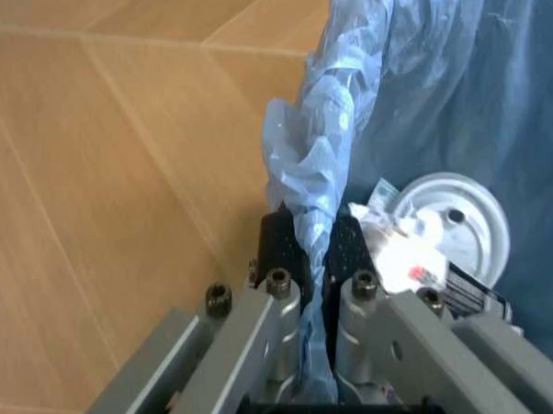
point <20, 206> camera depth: 39.0 cm
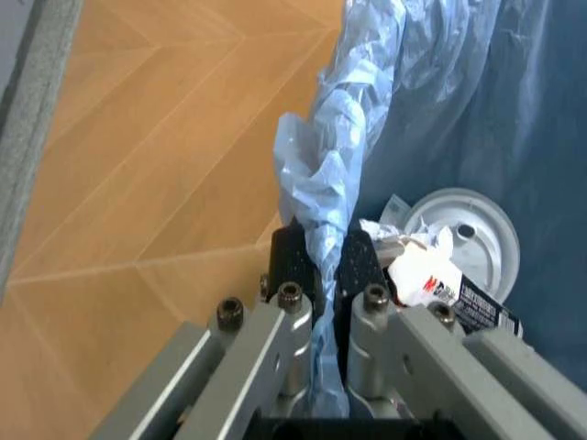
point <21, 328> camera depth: 45.3 cm
